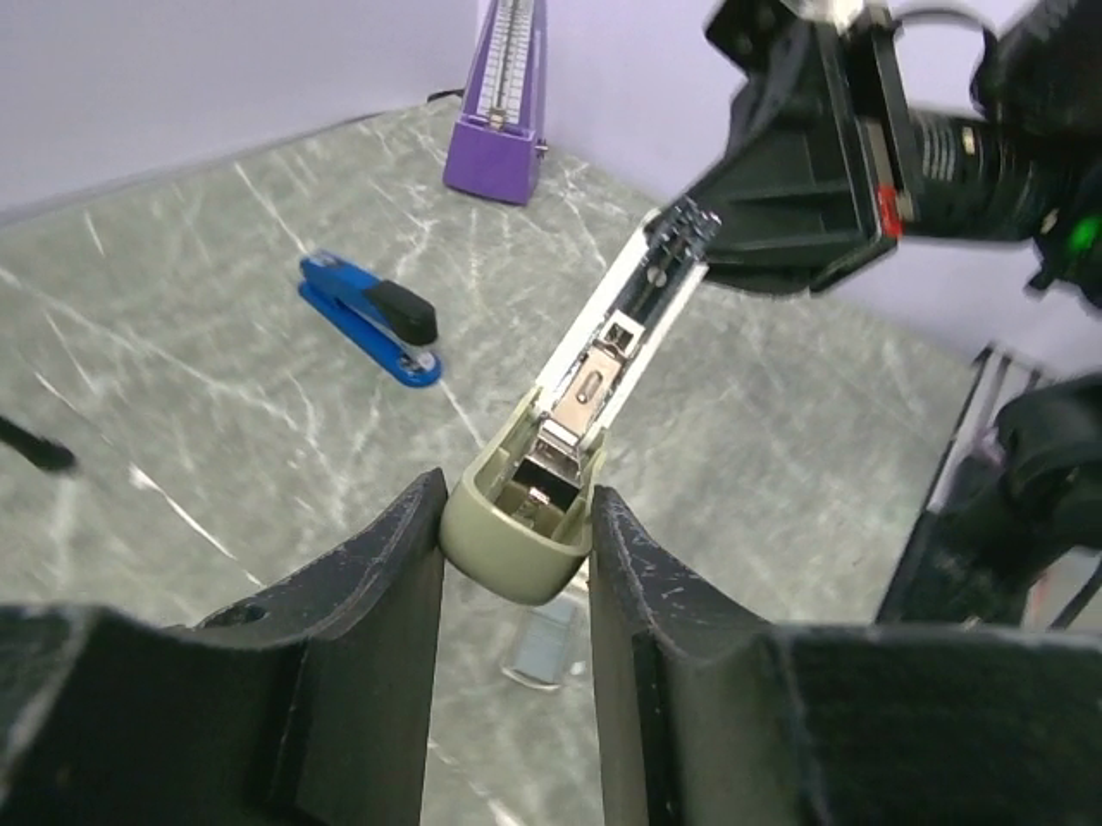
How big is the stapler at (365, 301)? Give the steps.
True size ~ 13.9 cm
Endpoints: (311, 255), (441, 365)
Size in pixels = sqrt((441 - 311)**2 + (365 - 255)**2) = 170 px
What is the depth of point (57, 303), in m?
0.508
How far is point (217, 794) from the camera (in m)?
0.051
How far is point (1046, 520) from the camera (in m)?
0.413
